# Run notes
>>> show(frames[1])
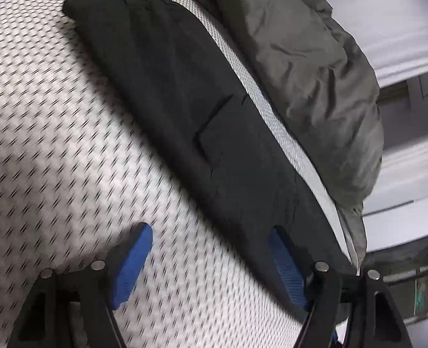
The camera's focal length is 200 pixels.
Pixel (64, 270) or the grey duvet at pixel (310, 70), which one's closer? pixel (64, 270)
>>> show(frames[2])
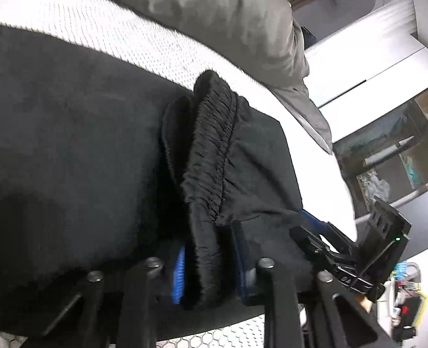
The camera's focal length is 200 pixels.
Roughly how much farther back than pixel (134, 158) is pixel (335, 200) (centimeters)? 52.4 centimeters
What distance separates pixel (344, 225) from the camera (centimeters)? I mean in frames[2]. 66.1 centimeters
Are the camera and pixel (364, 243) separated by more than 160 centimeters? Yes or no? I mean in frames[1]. no
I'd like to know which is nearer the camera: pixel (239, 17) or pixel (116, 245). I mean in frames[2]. pixel (116, 245)
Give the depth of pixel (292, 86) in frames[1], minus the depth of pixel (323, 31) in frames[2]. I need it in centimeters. -201.6 centimeters
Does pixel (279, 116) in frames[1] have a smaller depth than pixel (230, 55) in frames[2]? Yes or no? yes
